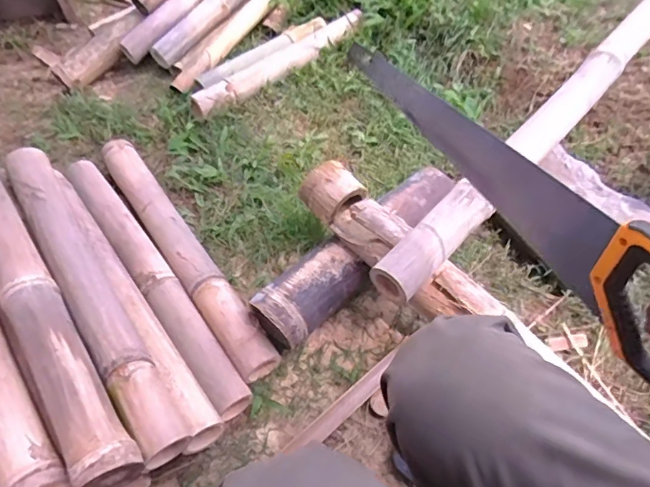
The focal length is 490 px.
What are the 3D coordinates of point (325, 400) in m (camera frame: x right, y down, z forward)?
(0.002, 0.247, 0.769)

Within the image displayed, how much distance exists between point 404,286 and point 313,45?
837 millimetres

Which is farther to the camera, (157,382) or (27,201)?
(27,201)

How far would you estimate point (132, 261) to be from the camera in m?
0.865

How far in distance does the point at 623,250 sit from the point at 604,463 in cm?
21.8

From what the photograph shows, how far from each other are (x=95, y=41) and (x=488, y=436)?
1.311 m

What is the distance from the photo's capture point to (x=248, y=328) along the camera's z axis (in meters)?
0.777

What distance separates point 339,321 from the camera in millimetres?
833

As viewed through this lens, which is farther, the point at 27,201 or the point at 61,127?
the point at 61,127

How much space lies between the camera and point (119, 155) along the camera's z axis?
1033 millimetres

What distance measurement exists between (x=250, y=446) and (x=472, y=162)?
0.513 meters

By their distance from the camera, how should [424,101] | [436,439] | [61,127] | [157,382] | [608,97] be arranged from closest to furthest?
[436,439]
[424,101]
[157,382]
[608,97]
[61,127]

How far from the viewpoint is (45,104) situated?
4.010 ft

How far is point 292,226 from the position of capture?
0.895m

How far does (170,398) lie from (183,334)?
129 mm

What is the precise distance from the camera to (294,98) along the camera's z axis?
3.934 feet

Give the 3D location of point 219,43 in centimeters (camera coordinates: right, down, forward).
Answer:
(-26.6, -50.9, 128.3)

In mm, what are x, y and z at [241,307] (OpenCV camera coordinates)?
(-133, 104, 799)

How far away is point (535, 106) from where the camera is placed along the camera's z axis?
104.5 centimetres

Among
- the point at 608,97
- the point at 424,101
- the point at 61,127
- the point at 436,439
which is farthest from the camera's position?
the point at 61,127

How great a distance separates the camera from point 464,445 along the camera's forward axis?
0.958 ft

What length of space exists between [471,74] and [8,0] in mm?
1372

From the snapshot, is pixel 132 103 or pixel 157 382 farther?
pixel 132 103
